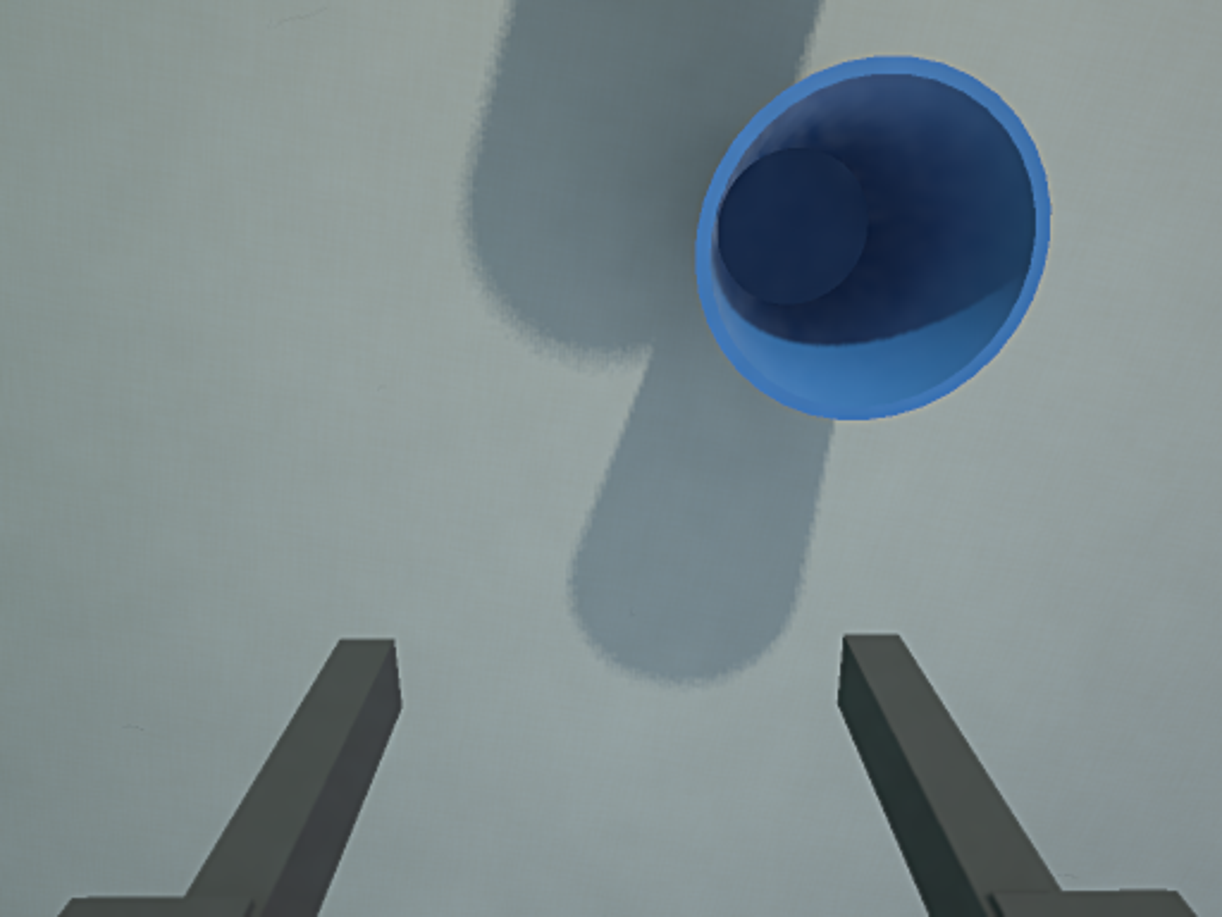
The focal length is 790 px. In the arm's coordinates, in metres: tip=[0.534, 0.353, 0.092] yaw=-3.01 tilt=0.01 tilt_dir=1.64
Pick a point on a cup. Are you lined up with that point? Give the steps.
Cup: pixel (872, 237)
Going straight down, the gripper lands at: (616, 438)
Error right in the image ≈ 0.075 m
Error up in the image ≈ 0.063 m
Image right, in the arm's axes = (cos(yaw), sin(yaw)) = (cos(-3.01), sin(-3.01)) = (-0.991, -0.131)
Image up, in the arm's axes = (-sin(yaw), cos(yaw)) = (0.131, -0.991)
Move = error right × image right + error up × image up = 0.075 × (-0.991, -0.131) + 0.063 × (0.131, -0.991) = (-0.066, -0.072) m
Target = tip + move = (0.534, 0.353) + (-0.066, -0.072) = (0.468, 0.281) m
Distance to move = √((-0.066)² + (-0.072)²) = 0.098 m
Lined up (within 0.02 m)? 0.098 ≥ 0.02, so no
